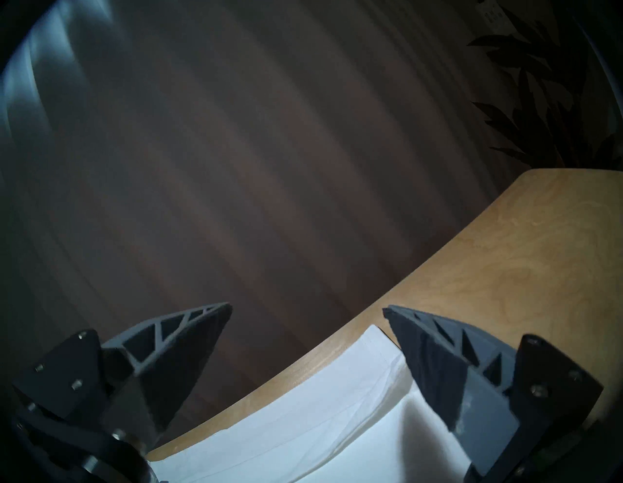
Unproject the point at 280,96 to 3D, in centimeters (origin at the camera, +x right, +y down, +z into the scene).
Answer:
(-8.6, -44.5, 70.5)

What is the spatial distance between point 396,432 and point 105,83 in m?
1.129

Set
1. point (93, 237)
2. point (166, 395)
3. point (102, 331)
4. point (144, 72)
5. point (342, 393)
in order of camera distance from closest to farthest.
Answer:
1. point (166, 395)
2. point (342, 393)
3. point (144, 72)
4. point (93, 237)
5. point (102, 331)

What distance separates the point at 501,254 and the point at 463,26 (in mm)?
1051

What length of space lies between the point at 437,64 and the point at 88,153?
1253mm

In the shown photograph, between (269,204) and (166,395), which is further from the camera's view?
(269,204)

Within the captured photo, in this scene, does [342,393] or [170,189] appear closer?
[342,393]

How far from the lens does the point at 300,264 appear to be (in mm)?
808

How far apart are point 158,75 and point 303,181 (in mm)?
587

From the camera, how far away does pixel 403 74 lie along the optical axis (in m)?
0.726

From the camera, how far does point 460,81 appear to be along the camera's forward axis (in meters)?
0.750

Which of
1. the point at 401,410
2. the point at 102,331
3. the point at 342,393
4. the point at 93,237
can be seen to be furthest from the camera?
the point at 102,331

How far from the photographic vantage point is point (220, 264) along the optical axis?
0.775m

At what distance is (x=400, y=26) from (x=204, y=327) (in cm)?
105.0

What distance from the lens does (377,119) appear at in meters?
0.747

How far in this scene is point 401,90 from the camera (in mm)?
736

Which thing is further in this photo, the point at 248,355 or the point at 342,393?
the point at 248,355

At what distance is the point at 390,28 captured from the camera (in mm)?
690

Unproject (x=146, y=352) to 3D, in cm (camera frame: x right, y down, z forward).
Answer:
(-5.2, 3.7, 6.9)

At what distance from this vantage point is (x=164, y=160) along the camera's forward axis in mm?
701

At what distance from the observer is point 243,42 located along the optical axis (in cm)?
66.3

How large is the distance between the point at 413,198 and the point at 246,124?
0.608 metres

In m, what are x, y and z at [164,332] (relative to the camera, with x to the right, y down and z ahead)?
(-0.049, 0.032, 0.075)
